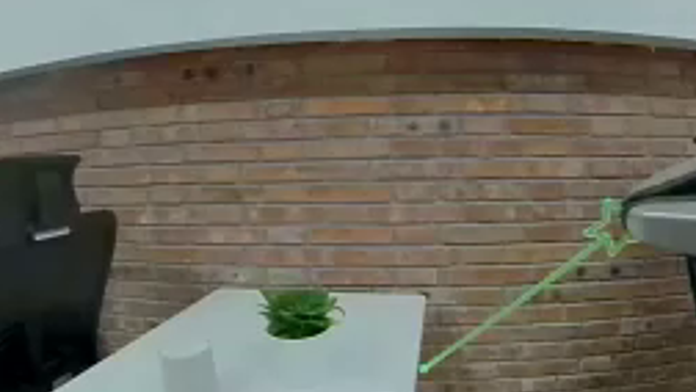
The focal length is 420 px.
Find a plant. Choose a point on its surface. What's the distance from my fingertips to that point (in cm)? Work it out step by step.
Where the fingertips would meet: pixel (423, 380), depth ≈ 11.0 cm
Plant: pixel (294, 316), depth ≈ 65.4 cm
Forward = object depth − fingertip depth = 65.4 − 11.0 = 54.4 cm
Right of the fingertips ≈ -17.3 cm
Down from the fingertips ≈ 15.5 cm
Straight-line distance = √(forward² + right² + down²) = √(54.4² + (-17.3)² + 15.5²) = 59.2 cm
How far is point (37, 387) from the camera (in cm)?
74.4
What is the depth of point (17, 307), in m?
0.72
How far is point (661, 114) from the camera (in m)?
1.08
